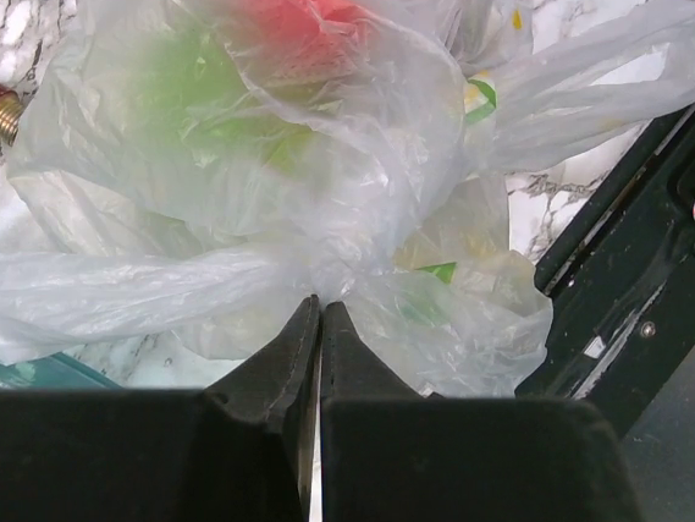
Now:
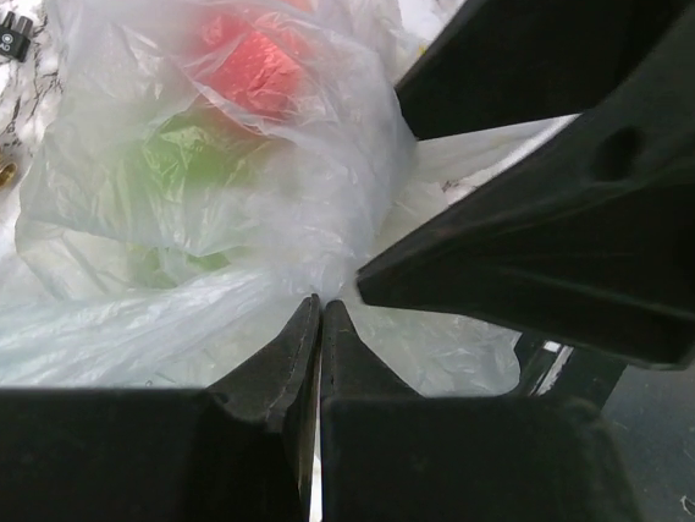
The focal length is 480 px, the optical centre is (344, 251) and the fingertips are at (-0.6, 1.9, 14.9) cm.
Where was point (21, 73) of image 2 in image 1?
[43, 12]
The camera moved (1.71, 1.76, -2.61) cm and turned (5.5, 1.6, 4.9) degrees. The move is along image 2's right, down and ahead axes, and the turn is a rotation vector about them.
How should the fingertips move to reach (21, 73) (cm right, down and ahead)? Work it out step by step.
Same point in image 1: (43, 12)
Lens distortion: small
With the camera's turn undone = (43, 12) rotated by (-5.5, -1.6, -4.9) degrees = (19, 89)
Shift in y = 89 - 73 = 16 px
Pixels from centre = 89 - 251 = -162 px
Depth = (focal length * move down - pixels from centre * move ahead) / shift = (480 * 1.76 - (-162) * (-2.61)) / 16 = (844.8 - 422.82) / 16 = 421.98 / 16 = 26.4 cm
Right of the camera ~ -18.0 cm
Down from the camera ~ -9.9 cm
Offset = (right, down, depth) - fingertips = (-18.0, -9.9, 26.4) - (-0.6, 1.9, 14.9) = (-17.4, -11.8, 11.5) cm
Is that point where the fingertips would close? no
